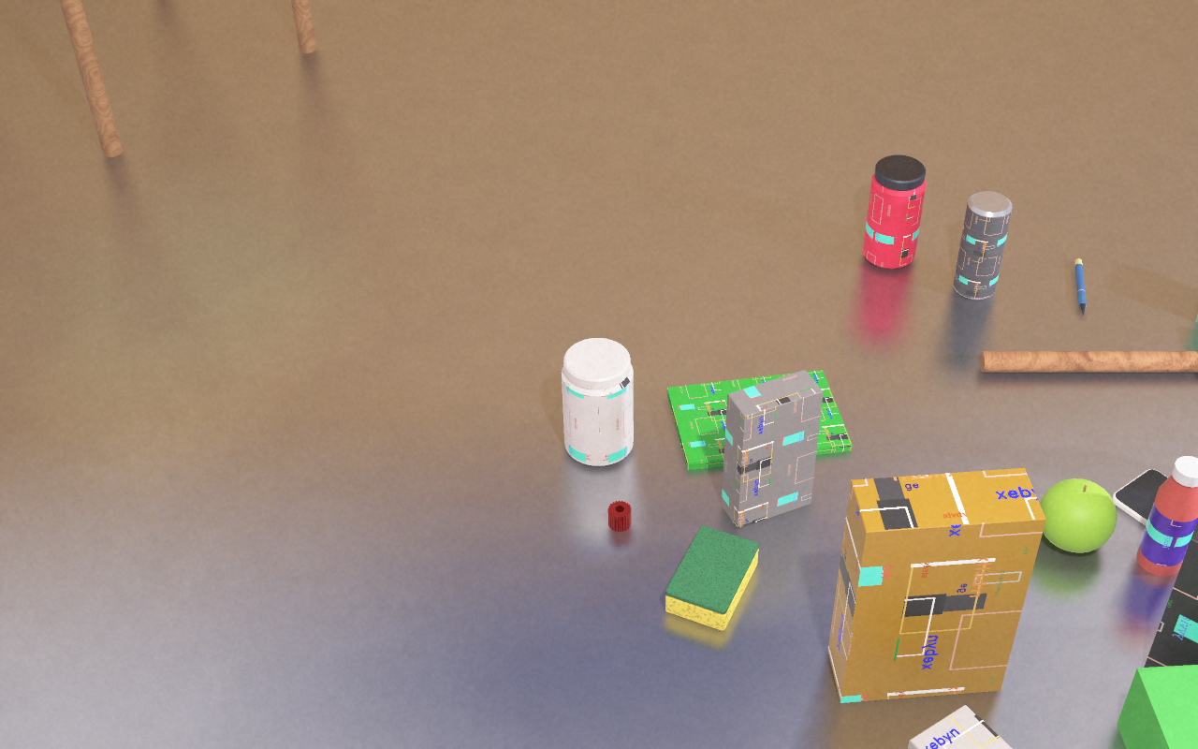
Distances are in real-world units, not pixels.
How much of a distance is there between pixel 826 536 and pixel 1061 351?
0.406 meters

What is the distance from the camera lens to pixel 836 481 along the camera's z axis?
1.622m

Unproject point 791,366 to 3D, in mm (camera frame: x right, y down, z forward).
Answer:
(230, -10, 1767)

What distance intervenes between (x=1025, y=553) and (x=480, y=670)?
0.528 m

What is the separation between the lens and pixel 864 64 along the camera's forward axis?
7.531 ft

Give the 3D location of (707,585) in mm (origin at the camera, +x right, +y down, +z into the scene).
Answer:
(108, 211, 1474)

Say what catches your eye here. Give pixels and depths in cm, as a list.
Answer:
- gear (620,516): 155.8 cm
- can (982,244): 179.4 cm

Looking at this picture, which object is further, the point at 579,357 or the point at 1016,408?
the point at 1016,408

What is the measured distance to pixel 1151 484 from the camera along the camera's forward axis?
1.599 metres

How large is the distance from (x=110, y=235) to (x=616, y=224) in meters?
0.683

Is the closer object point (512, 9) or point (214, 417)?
point (214, 417)

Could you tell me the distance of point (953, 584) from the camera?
129.9cm

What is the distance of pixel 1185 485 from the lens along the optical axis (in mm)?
1437

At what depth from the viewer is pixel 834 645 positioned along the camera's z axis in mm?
1414

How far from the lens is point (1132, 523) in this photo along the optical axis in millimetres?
1568

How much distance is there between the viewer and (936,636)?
52.98 inches

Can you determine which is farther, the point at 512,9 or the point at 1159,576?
the point at 512,9

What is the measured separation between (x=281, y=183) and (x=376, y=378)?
0.456m
